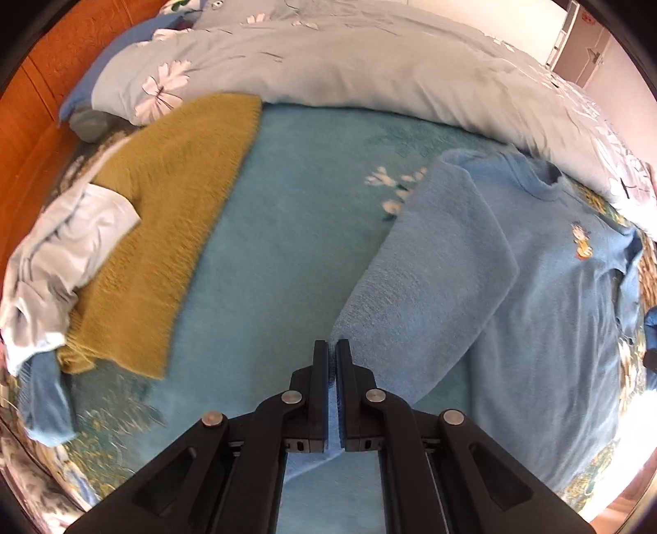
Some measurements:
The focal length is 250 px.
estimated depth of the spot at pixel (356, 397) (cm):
8.3
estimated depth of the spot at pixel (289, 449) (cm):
6.6
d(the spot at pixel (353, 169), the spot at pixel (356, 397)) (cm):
22.3
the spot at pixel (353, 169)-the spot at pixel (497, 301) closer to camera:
spot at pixel (497, 301)
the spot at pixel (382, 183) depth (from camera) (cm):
23.6
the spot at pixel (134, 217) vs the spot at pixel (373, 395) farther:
spot at pixel (134, 217)
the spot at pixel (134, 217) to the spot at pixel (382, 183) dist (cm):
26.3
